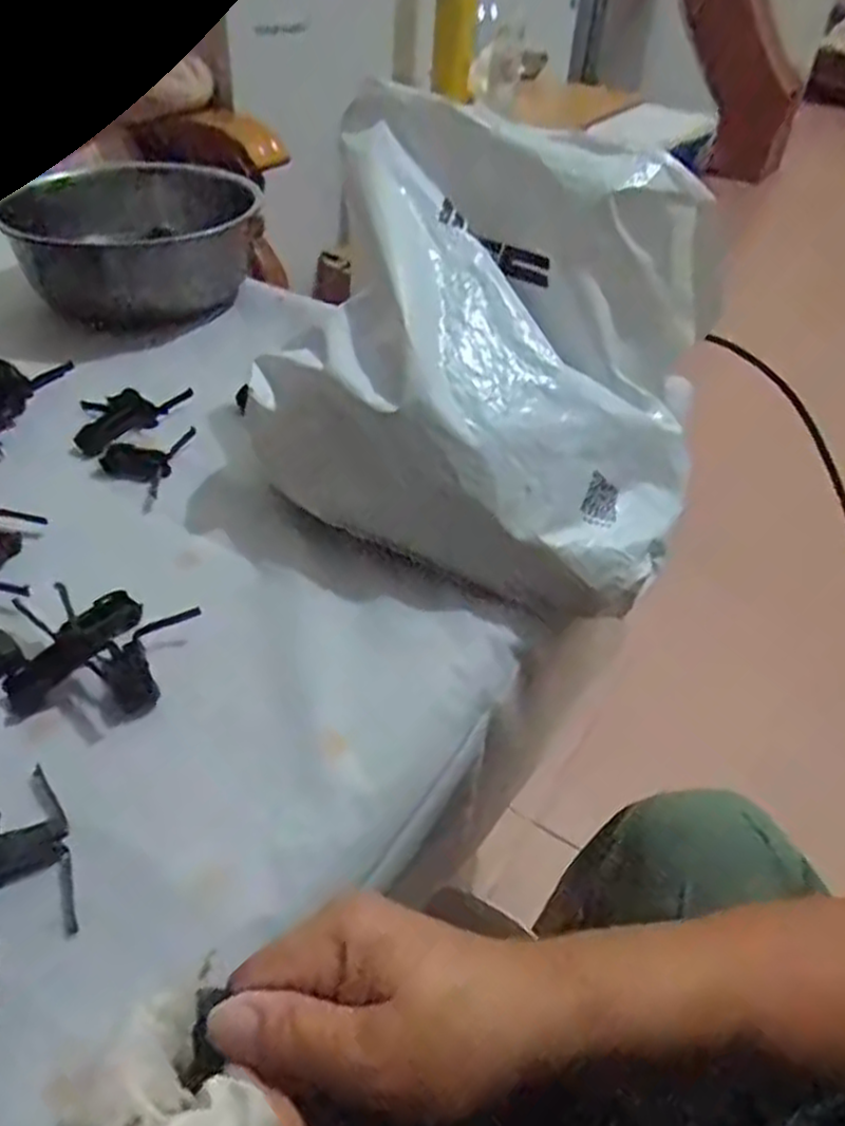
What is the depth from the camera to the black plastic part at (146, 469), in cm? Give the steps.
Edge pixels: (193, 426), (143, 511)
Real span parallel to the image plane ≈ 7.1 cm
Span in the image = sqrt((193 - 143)^2 + (511 - 426)^2) = 99 px
Focal length ≈ 760 px
Depth = focal length * real span / span in the image = 760 * 7.1 / 99 = 54.5 cm
